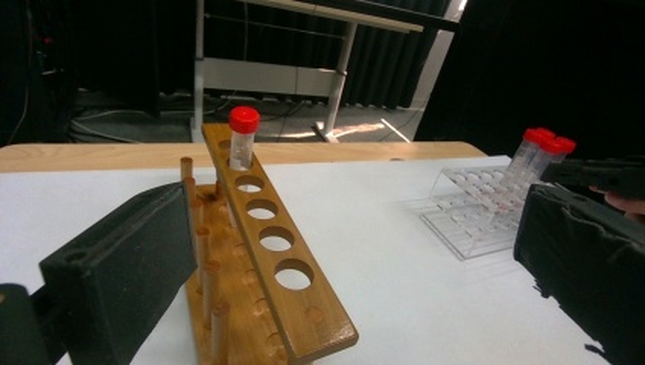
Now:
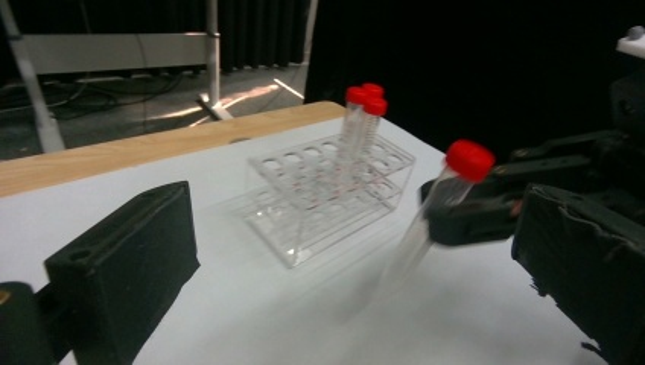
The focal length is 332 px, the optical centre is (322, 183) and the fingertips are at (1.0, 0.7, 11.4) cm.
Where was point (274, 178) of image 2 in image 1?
[467, 187]
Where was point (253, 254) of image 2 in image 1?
[431, 244]
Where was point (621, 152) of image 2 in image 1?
out of view
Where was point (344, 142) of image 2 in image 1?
[511, 172]
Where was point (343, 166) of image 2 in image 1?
[511, 189]
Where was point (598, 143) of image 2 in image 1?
out of view
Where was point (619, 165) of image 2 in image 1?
out of view
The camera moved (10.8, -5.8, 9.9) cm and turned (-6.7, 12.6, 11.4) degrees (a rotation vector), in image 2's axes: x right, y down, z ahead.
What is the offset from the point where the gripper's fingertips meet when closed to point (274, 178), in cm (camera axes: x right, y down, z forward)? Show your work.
In image 1: (467, 187)
Lens distortion: small
Without the rotation = (467, 187) rotated by (6.7, -12.6, -11.4) degrees = (382, 129)
Shift in x = 382 - 274 = 108 px
Pixels from centre = 382 - 322 = 60 px
Depth = (focal length * move right - pixels from centre * move ahead) / shift = (332 * 10.8 - 60 * 9.9) / 108 = (3585.6 - 594) / 108 = 2991.6 / 108 = 27.7 cm
Right of the camera = (x - centre x) * depth / focal length = (274 - 322) * 27.7 / 332 = -4.0 cm
Down from the camera = (y - centre y) * depth / focal length = (178 - 183) * 27.7 / 332 = -0.4 cm
From the fingertips = (right, down, depth) - fingertips = (-4.0, -0.4, 27.7) - (1.0, 0.7, 11.4) = (-5.0, -1.1, 16.3) cm
If I closed now, would that point be between the fingertips? no
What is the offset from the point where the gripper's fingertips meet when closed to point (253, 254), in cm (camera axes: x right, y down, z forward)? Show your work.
In image 1: (431, 244)
Lens distortion: small
Without the rotation = (431, 244) rotated by (6.7, -12.6, -11.4) degrees = (359, 188)
Shift in x = 359 - 253 = 106 px
Pixels from centre = 359 - 322 = 37 px
Depth = (focal length * move right - pixels from centre * move ahead) / shift = (332 * 10.8 - 37 * 9.9) / 106 = (3585.6 - 366.3) / 106 = 3219.3 / 106 = 30.4 cm
Right of the camera = (x - centre x) * depth / focal length = (253 - 322) * 30.4 / 332 = -6.3 cm
Down from the camera = (y - centre y) * depth / focal length = (254 - 183) * 30.4 / 332 = 6.5 cm
From the fingertips = (right, down, depth) - fingertips = (-6.3, 6.5, 30.4) - (1.0, 0.7, 11.4) = (-7.3, 5.8, 19.0) cm
If I closed now, would that point be between the fingertips? no
